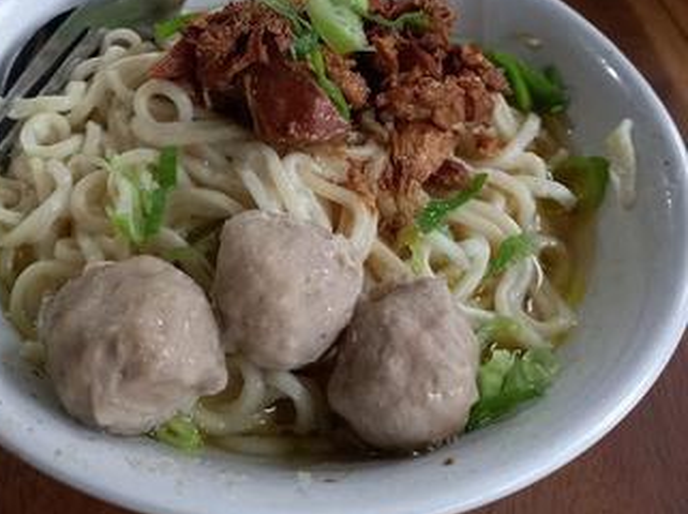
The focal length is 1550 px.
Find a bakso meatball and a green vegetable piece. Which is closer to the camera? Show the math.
Bakso meatball: at (131, 345), depth: about 32.9 cm
Green vegetable piece: at (339, 3), depth: about 39.8 cm
Comparison: 32.9 < 39.8
Closer: bakso meatball
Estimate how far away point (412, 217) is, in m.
0.393
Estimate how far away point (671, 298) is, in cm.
34.2
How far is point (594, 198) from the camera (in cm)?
39.5
